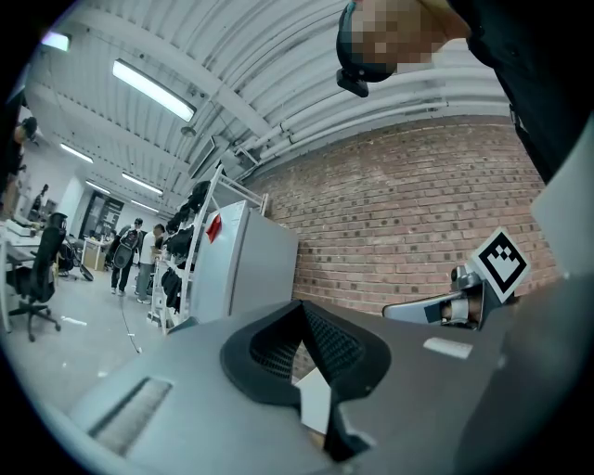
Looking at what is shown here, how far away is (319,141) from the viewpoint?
4.431 ft

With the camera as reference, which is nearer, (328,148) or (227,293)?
(227,293)

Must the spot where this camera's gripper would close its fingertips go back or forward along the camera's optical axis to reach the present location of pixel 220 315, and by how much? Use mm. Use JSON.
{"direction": "forward", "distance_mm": 420}

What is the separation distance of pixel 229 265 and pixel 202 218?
0.61 metres

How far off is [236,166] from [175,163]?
1577 mm

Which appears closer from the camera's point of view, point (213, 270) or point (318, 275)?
point (213, 270)

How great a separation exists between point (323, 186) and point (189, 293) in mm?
1355

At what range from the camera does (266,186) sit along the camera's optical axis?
5.643 feet

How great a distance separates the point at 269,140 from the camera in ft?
4.35

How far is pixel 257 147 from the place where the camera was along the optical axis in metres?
1.45

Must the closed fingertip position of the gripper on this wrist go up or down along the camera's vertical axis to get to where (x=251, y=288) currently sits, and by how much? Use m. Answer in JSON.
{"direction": "down", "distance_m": 0.238}

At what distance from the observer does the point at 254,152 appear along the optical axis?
5.256 feet

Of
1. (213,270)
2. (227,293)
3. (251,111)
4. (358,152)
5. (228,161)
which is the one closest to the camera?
(227,293)

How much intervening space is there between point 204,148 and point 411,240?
2.54m

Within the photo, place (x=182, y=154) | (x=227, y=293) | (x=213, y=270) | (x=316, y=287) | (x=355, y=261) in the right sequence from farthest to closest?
(x=182, y=154)
(x=316, y=287)
(x=355, y=261)
(x=213, y=270)
(x=227, y=293)

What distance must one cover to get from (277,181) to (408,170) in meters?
1.33

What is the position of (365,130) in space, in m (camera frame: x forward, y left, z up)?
(1.104, -0.642, 1.000)

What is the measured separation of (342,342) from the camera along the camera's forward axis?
0.06 meters

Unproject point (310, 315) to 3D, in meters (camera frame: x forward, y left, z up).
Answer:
(0.092, -0.008, -0.059)

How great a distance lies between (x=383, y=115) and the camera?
2.787 feet

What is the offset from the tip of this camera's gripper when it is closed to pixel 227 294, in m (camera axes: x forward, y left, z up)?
(0.460, 0.330, -0.225)

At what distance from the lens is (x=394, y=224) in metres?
0.77

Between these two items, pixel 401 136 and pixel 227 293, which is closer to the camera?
pixel 227 293

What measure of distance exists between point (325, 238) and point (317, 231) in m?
0.09

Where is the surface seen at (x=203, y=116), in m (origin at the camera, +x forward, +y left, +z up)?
(1.315, 1.258, 1.553)

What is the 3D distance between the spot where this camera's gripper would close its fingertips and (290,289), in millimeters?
921

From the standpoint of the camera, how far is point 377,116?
34.46 inches
